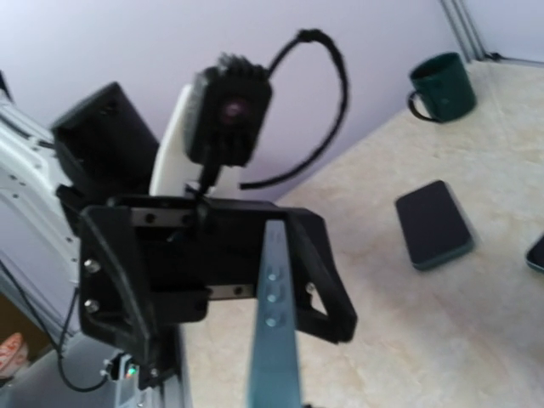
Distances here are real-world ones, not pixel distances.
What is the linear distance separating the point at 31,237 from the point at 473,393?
0.76 m

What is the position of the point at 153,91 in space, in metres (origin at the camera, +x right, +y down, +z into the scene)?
(-0.196, -0.194, 0.718)

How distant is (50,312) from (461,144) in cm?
80.7

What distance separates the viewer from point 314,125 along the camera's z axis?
80.9cm

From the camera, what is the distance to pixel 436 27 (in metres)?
0.80

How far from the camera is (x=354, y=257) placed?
1.759 feet

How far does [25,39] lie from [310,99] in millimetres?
511

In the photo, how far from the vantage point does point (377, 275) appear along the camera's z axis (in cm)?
48.5

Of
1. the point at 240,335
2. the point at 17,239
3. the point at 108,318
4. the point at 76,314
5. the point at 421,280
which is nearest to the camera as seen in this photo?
the point at 108,318

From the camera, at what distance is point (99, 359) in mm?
688

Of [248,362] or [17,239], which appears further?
[17,239]

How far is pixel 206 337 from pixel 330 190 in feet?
1.01

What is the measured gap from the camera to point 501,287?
1.215 ft

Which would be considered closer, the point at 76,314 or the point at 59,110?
the point at 59,110

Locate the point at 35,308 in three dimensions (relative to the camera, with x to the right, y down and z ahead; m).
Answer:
(-0.464, 0.207, 0.791)

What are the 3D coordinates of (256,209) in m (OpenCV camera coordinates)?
(-0.006, 0.003, 0.239)

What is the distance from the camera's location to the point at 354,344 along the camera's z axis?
1.388ft

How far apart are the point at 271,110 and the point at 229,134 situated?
1.924ft

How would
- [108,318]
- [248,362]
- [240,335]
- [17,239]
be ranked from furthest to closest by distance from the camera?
[17,239] > [240,335] > [248,362] > [108,318]

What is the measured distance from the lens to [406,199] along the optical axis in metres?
0.55

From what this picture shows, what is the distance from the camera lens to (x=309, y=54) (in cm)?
76.2

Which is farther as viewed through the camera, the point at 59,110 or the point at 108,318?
the point at 59,110

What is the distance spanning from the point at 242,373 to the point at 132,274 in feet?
1.17
